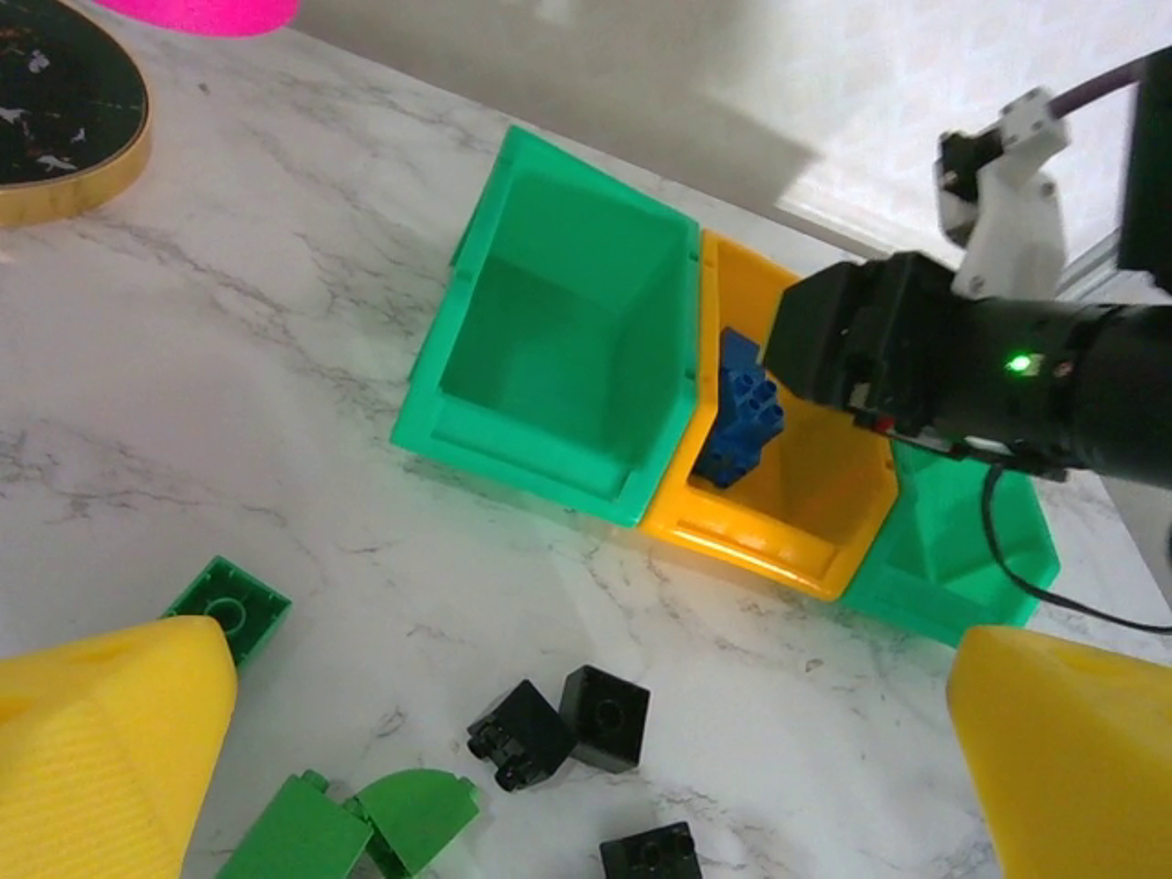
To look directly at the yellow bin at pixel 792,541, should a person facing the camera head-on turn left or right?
left

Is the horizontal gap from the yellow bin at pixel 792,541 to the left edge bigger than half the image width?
yes

